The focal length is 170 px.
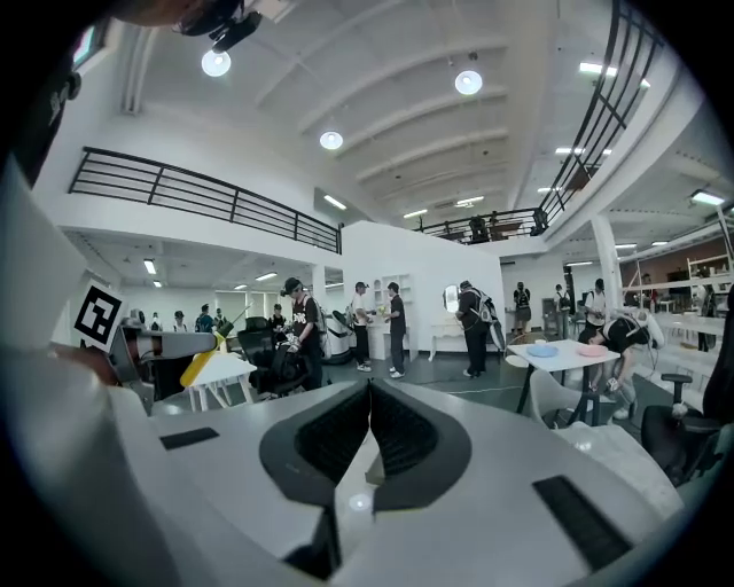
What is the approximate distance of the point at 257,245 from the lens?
2.88 metres

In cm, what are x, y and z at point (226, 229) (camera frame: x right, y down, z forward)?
(-247.8, -109.1, 239.5)

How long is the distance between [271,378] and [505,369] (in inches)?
137.24

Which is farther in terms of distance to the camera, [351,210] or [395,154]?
[351,210]

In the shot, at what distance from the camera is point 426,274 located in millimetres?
3815

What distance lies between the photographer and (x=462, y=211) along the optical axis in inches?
289.82

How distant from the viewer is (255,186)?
3009 millimetres

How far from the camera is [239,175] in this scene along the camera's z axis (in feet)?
8.84

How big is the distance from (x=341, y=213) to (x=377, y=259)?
350.8 centimetres

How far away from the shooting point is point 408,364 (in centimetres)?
340.3

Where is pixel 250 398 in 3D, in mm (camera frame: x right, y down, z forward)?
(-1012, 898, 1165)

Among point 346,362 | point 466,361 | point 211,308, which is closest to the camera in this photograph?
point 466,361

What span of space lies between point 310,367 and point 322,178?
5.29m

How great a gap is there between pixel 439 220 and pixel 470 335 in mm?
7112

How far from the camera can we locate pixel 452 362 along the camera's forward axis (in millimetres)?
3126

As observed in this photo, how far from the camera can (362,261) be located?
453.7 cm

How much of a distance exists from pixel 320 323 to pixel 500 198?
916.1 cm

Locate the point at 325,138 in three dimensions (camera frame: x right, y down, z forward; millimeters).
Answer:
(-1038, -3598, 3165)

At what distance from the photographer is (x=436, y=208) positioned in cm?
730.4

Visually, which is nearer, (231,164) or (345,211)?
(231,164)

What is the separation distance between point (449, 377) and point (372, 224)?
3.99 m

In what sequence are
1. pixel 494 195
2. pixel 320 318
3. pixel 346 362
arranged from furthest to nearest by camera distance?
pixel 494 195, pixel 346 362, pixel 320 318

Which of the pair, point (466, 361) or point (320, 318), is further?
point (466, 361)
